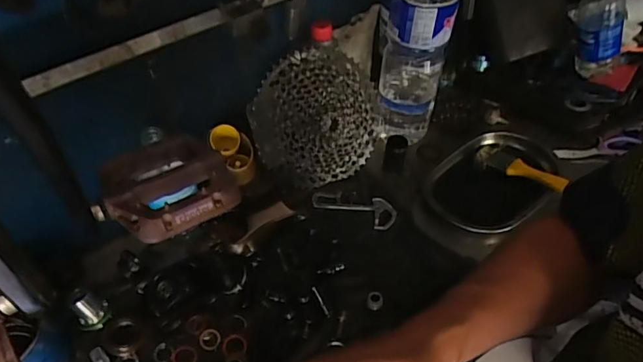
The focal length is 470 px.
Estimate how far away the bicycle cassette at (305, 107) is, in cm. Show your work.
Edge pixels: (313, 44), (313, 191)
Physical size: about 21.3 cm
Apparent size = 191 - 44 = 147 px
Depth = focal length * physical size / apparent size = 470 * 21.3 / 147 = 68.1 cm
